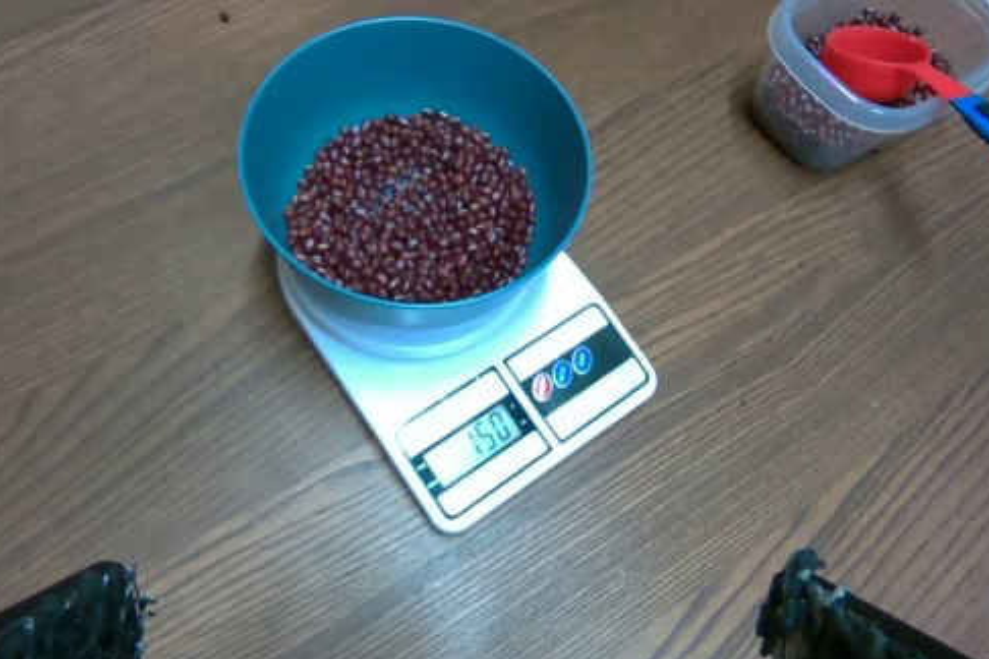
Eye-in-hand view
How far does the hand have to reach forward to get level with the white scale at x=485, y=397?
1. 0.420 m
2. 0.242 m
2.
Relative to my fingertips, how far to the side is the bowl at x=389, y=64?
1. right: 0.039 m
2. left: 0.039 m
2.
How far do I shift left or right to line up with the white scale at x=485, y=397?
right: 0.013 m
if the hand moves 0.13 m straight ahead, does it still fall short of the bowl at x=389, y=64
1. No
2. Yes
2.
